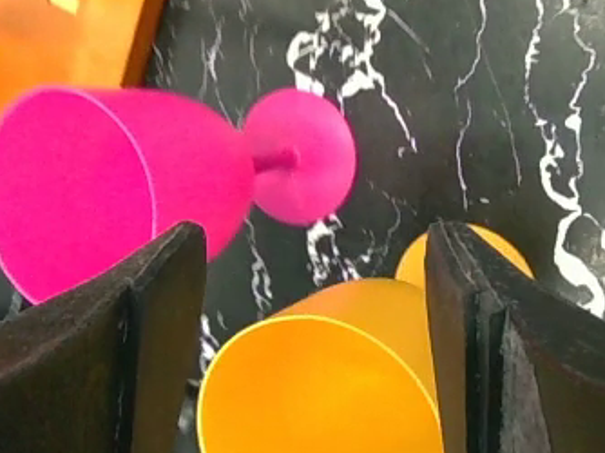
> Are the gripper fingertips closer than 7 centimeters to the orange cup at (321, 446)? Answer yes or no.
no
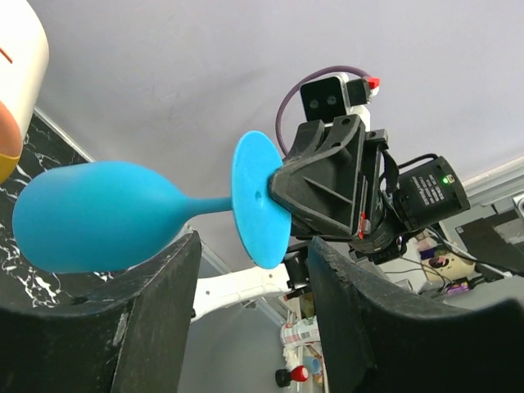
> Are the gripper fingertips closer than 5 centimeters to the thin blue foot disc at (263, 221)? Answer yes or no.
yes
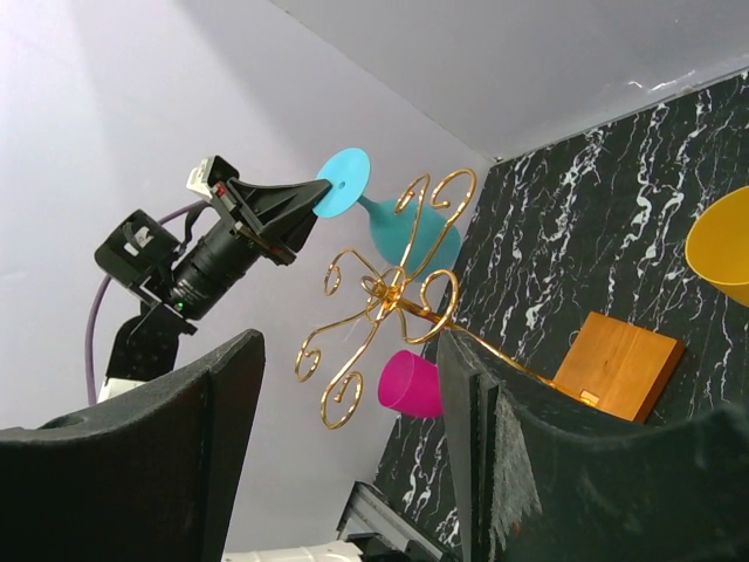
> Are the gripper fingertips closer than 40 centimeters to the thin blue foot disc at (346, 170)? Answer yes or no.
yes
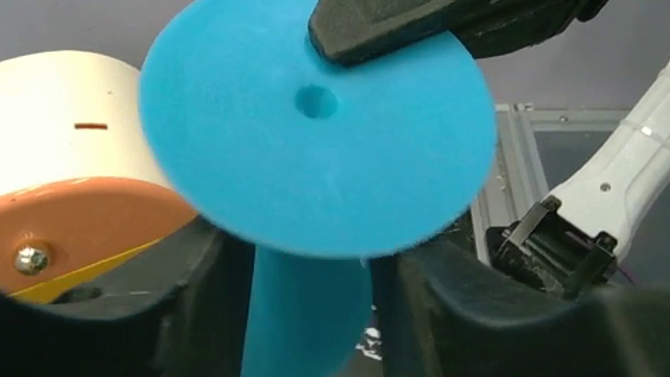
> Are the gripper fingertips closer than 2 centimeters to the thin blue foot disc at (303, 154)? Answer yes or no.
no
